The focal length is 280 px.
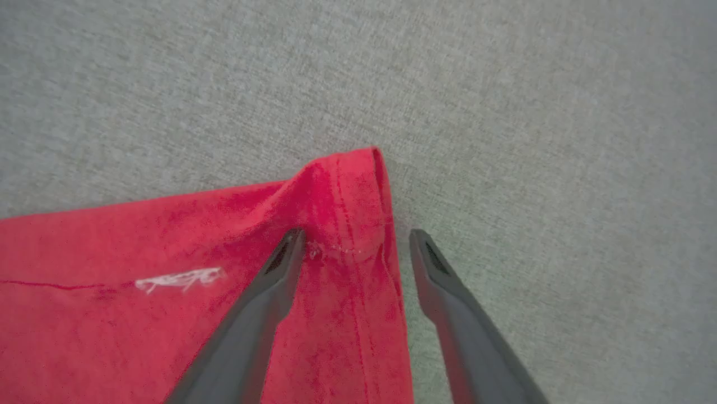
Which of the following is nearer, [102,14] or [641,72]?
[102,14]

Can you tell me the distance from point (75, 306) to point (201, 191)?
6.0 cm

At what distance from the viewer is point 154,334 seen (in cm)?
9.8

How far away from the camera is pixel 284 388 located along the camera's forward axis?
10.8 cm

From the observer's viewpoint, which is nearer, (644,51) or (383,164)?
(383,164)

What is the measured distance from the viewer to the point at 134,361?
0.321 feet

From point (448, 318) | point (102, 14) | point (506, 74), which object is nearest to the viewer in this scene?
point (448, 318)

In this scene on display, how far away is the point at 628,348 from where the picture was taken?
0.446ft

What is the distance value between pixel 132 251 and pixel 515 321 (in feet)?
0.511

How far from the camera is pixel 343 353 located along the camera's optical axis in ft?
0.363

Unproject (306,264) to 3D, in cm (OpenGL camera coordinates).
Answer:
(-1.9, -2.4, -10.4)

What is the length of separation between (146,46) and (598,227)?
20.5 cm

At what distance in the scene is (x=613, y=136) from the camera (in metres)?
0.129

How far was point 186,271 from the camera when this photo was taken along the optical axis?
0.098 meters

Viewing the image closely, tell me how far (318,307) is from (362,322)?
0.74 inches

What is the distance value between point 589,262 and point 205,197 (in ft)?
0.554

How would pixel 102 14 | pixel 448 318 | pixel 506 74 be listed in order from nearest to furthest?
pixel 448 318
pixel 102 14
pixel 506 74

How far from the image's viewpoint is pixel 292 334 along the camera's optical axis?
10.6 cm

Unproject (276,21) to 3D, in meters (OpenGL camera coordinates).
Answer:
(-0.030, 0.068, -0.102)

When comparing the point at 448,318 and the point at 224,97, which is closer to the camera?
the point at 448,318

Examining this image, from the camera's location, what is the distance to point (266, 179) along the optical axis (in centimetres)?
10.3

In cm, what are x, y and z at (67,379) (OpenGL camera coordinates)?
(-10.6, -6.5, -9.4)

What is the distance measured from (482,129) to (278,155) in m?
0.085
